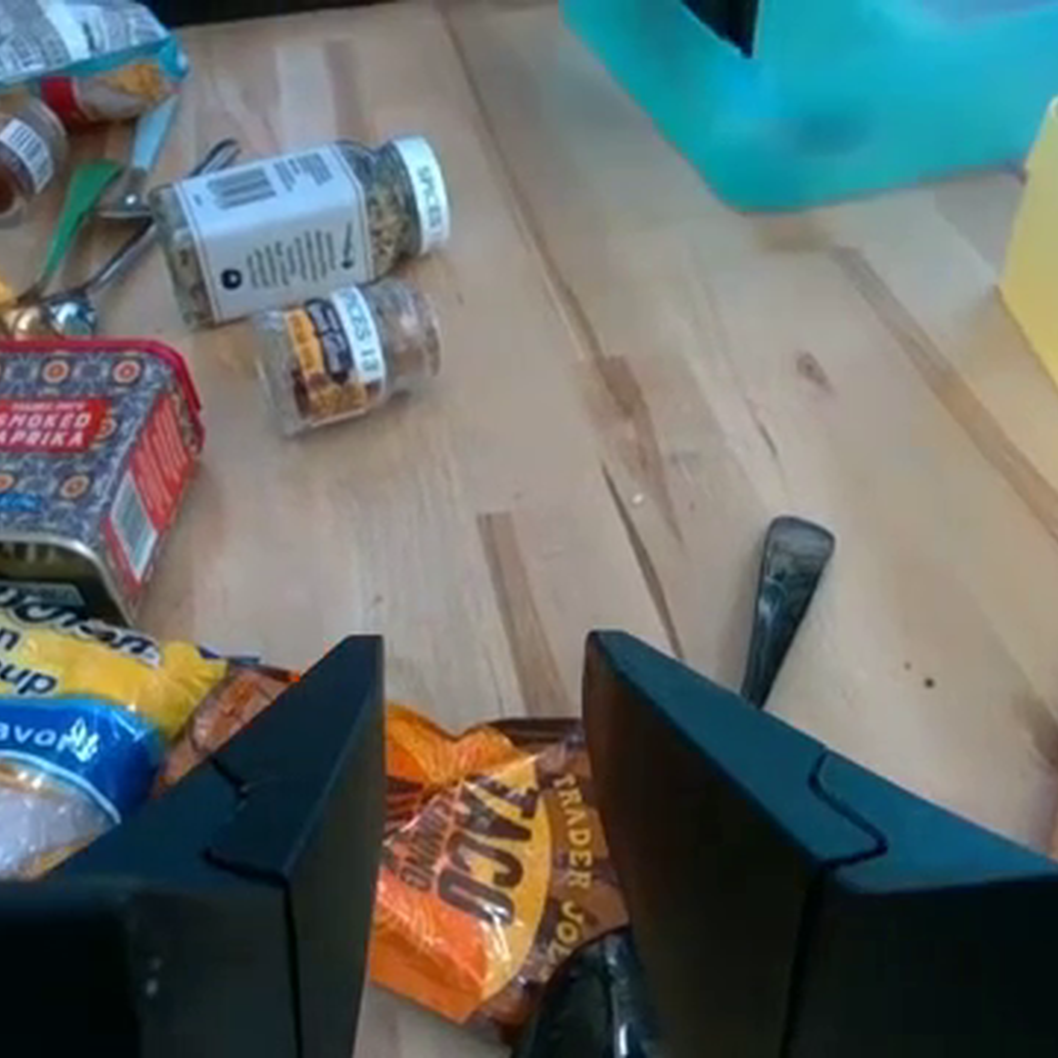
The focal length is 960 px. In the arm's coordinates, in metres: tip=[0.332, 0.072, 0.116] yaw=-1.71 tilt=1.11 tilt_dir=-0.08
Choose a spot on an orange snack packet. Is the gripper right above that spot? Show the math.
Orange snack packet: pixel (462, 856)
Spot straight below the gripper: (529, 1003)
Offset right in the picture ≈ -0.012 m
Offset up in the picture ≈ 0.030 m
Picture right, in the arm's axes = (cos(yaw), sin(yaw)) = (cos(-1.71), sin(-1.71)) = (-0.139, -0.990)
Picture up, in the arm's axes = (-sin(yaw), cos(yaw)) = (0.990, -0.139)
Move = offset right × picture right + offset up × picture up = -0.012 × (-0.139, -0.990) + 0.030 × (0.990, -0.139) = (0.031, 0.008) m
Goal = tip + move = (0.332, 0.072) + (0.031, 0.008) = (0.363, 0.080) m
Length of the move = √(0.031² + 0.008²) = 0.032 m
Lined up (within 0.02 m)? 0.032 ≥ 0.02, so no
